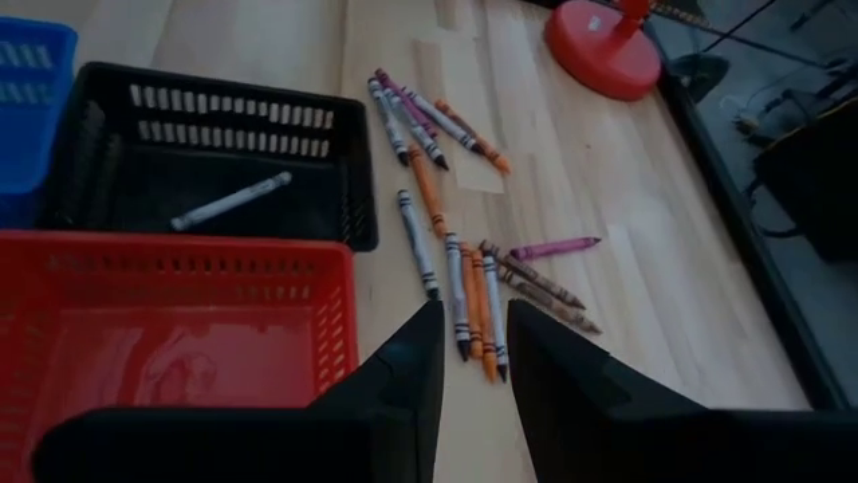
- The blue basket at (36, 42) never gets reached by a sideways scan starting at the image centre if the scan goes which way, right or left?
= right
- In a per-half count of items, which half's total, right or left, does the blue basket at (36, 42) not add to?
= right
